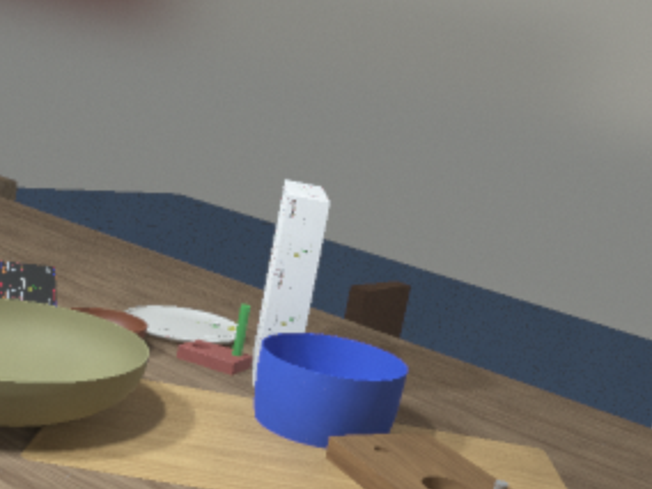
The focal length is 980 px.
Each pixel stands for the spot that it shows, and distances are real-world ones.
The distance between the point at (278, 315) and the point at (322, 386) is 0.160 m.
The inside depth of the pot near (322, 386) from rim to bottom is 0.066 m.
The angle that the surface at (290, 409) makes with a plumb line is 5 deg.
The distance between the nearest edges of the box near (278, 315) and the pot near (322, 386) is 0.014 m.
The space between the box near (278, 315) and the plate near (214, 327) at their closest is 0.024 m.
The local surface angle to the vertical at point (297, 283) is 0 deg.
